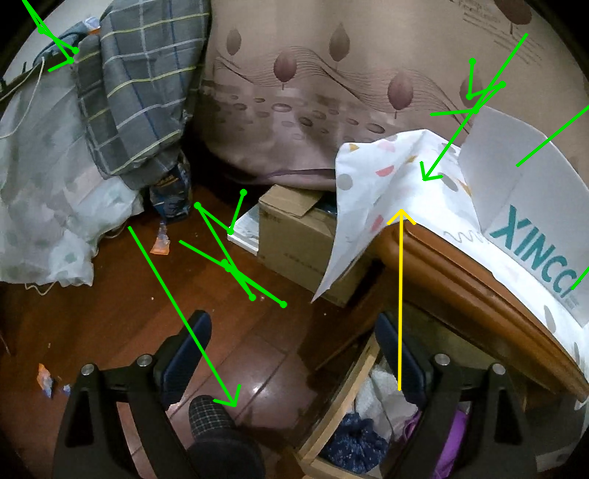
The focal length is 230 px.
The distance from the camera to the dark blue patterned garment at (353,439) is 189 millimetres.
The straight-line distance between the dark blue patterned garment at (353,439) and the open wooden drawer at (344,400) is 62 millimetres.
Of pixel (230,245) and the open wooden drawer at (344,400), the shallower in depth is the open wooden drawer at (344,400).
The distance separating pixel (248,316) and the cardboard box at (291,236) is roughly 248 millimetres.
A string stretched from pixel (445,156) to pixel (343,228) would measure 224 millimetres.
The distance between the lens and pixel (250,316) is 593 millimetres.
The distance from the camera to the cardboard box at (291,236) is 550 millimetres.
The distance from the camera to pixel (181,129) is 585 millimetres.
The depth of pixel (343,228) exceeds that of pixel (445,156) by 129 millimetres.
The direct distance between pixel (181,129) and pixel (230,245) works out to 428 millimetres.
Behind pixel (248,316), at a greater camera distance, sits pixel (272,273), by 102 millimetres.
